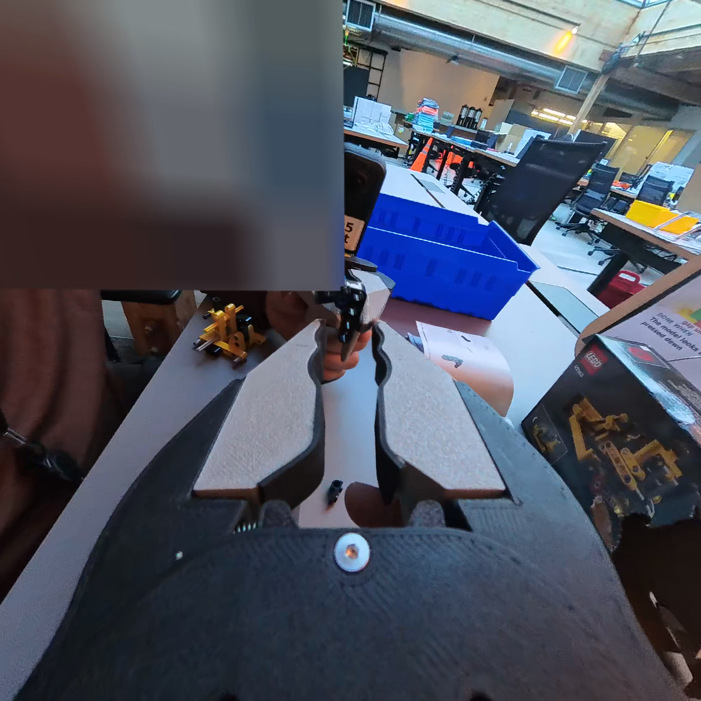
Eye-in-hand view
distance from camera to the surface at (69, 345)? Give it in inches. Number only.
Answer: 10.4
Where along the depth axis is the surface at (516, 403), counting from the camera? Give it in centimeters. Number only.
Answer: 34.1
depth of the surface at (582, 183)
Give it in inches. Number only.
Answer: 176.2
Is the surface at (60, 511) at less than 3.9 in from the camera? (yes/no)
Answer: No
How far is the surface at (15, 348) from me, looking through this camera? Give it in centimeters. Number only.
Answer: 22.2
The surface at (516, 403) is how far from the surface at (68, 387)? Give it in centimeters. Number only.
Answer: 45.2
